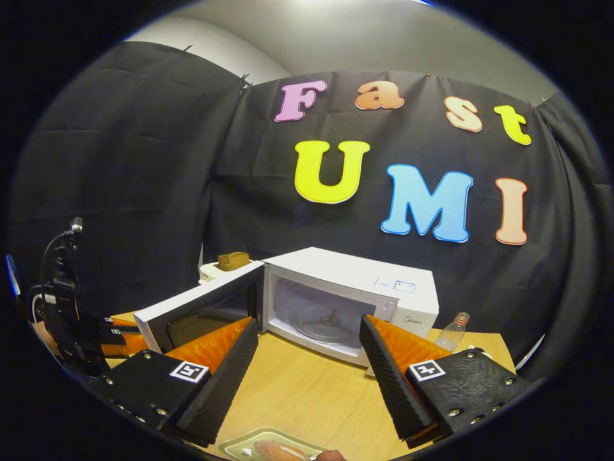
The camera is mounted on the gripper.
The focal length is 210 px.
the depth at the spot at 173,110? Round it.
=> 34in
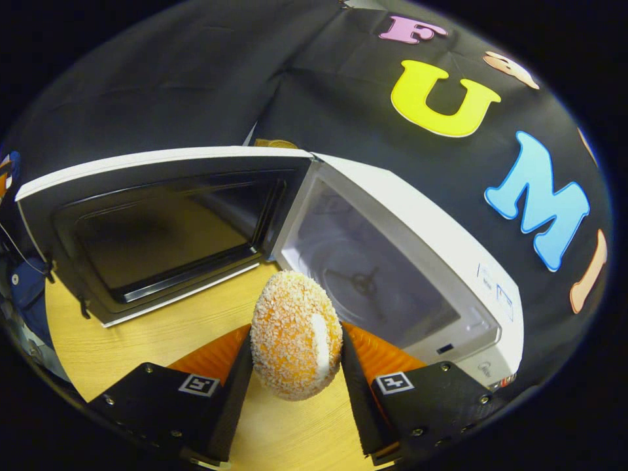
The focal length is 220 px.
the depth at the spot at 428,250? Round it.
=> 7in
